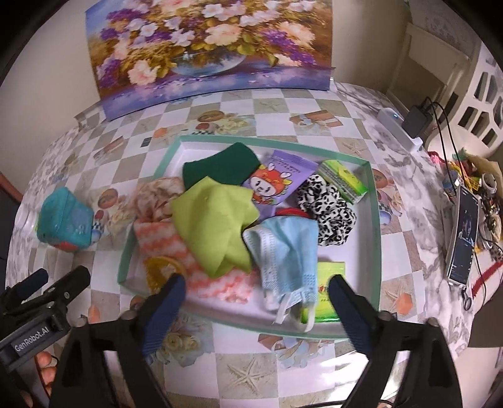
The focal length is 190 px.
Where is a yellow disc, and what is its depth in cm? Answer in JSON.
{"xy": [163, 267], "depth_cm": 16.7}
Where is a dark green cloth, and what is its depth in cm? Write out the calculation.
Pixel: (220, 166)
Opposite edges: (184, 185), (256, 156)
Apparent size = sqrt((256 - 184)^2 + (185 - 156)^2) = 78 px
Actual size: about 9.7 cm
Depth = focal length * actual size / apparent size = 190 * 9.7 / 78 = 23.6 cm
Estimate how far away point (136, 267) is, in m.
0.207
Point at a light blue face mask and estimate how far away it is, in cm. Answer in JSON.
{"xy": [286, 242], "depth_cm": 17.9}
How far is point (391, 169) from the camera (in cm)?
26.5
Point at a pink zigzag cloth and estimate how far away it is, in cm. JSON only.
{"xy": [163, 242], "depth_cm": 17.8}
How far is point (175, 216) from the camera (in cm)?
17.7
